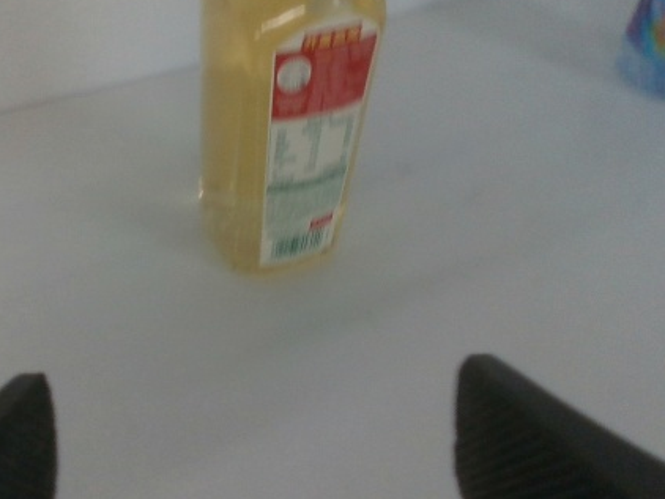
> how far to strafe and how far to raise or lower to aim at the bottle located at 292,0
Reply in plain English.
You'd go 0.014 metres right and 0.055 metres up.
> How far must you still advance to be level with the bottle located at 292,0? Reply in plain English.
0.149 metres more.
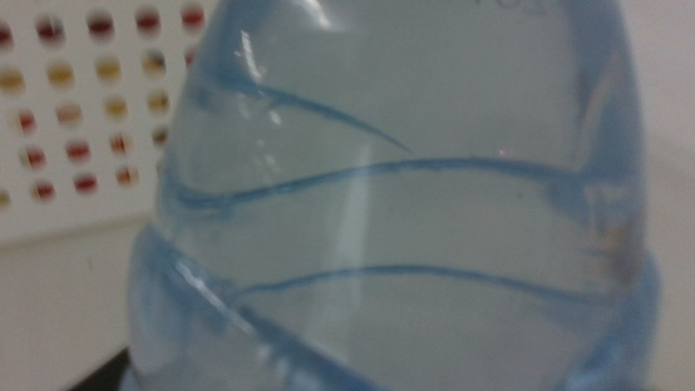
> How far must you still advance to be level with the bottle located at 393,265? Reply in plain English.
0.102 metres more.
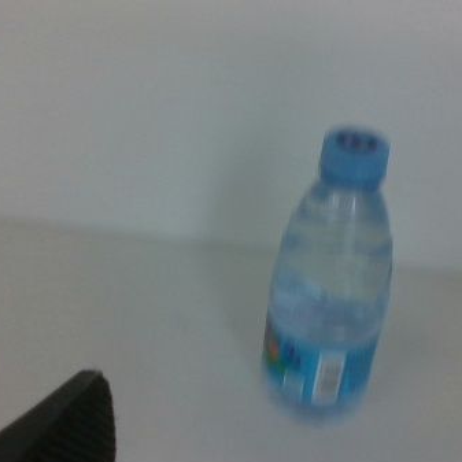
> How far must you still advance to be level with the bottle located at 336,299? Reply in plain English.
0.188 metres more.
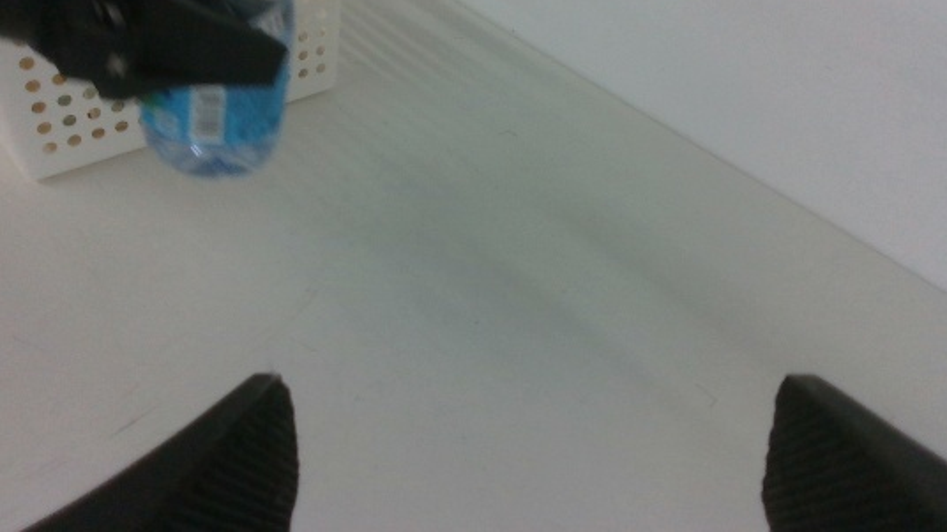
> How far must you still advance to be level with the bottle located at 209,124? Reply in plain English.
0.240 metres more.
